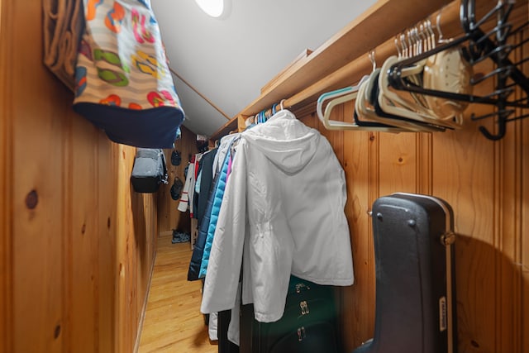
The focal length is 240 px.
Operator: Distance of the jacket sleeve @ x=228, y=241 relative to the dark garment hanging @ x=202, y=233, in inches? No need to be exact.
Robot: They're about 11 in apart.
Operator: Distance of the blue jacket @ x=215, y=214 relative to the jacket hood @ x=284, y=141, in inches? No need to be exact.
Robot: They're about 17 in apart.
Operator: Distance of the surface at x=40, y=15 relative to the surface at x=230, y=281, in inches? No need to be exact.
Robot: They're about 36 in apart.
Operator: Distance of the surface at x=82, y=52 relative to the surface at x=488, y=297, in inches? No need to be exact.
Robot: They're about 46 in apart.
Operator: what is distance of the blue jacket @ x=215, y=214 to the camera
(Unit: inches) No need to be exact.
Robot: It's roughly 40 in from the lens.
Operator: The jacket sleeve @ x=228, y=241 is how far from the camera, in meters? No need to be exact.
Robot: Roughly 0.90 m from the viewpoint.
